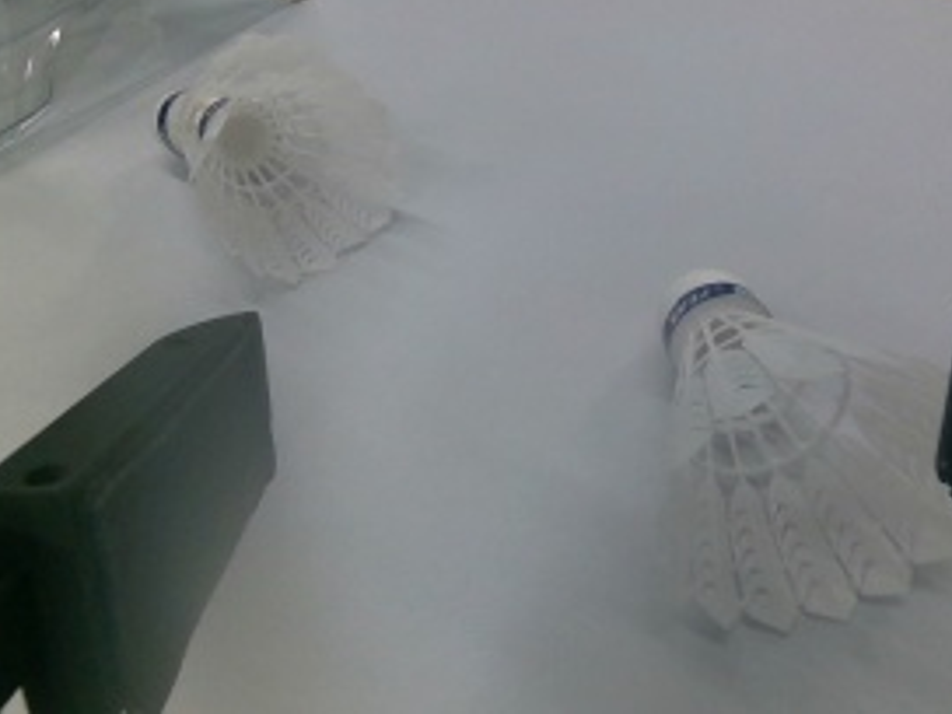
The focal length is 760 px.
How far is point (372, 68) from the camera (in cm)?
32.6
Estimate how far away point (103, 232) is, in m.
0.27
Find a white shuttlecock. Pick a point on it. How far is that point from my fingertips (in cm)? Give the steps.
Where the fingertips would meet: at (594, 337), depth ~ 11.2 cm
White shuttlecock: at (274, 127), depth ~ 24.1 cm
Ahead = object depth - fingertip depth = 24.1 - 11.2 = 12.9 cm
Right of the fingertips ~ -9.1 cm
Down from the fingertips ~ -5.9 cm
Total distance = sqrt(ahead**2 + right**2 + down**2) = sqrt(12.9**2 + (-9.1)**2 + (-5.9)**2) = 16.9 cm
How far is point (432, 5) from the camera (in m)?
0.36
